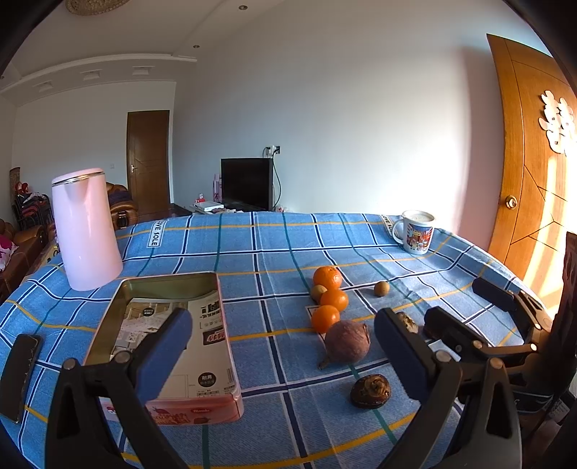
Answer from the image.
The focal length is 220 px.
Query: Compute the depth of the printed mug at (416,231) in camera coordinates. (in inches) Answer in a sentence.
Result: Looking through the camera, the printed mug at (416,231) is about 18.7 in away.
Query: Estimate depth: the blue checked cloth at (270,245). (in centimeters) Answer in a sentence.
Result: The distance between the lens and the blue checked cloth at (270,245) is 48.4 cm.
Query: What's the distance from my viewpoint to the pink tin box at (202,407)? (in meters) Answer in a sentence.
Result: The estimated depth of the pink tin box at (202,407) from the camera is 0.125 m.
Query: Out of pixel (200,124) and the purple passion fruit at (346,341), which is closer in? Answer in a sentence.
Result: For pixel (200,124) versus the purple passion fruit at (346,341), closer to the camera is the purple passion fruit at (346,341).
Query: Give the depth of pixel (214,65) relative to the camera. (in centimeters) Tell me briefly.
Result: The camera sees pixel (214,65) at a depth of 214.2 cm.
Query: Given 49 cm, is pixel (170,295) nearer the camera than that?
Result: Yes.
